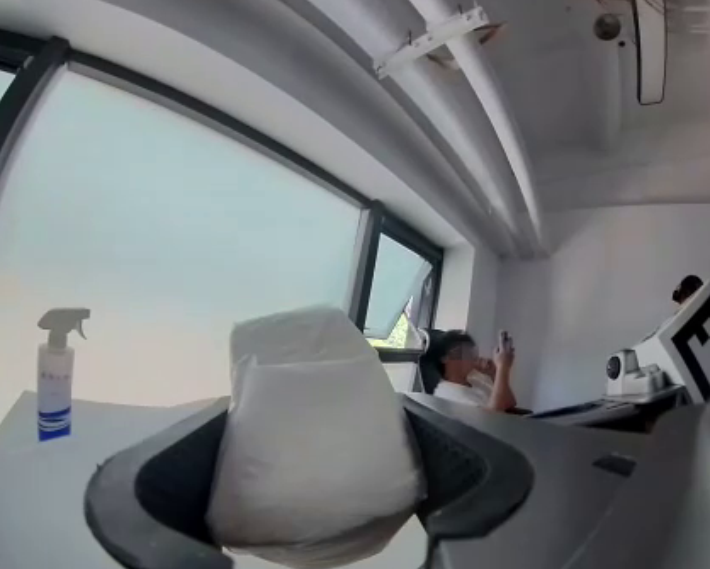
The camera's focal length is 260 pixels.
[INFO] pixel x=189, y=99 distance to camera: 69.9 cm
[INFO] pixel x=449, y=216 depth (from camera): 157.9 cm
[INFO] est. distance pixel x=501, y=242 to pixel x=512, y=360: 144.8 cm
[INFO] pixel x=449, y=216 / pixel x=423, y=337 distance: 76.8 cm
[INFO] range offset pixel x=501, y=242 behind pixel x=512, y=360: 108.4 cm
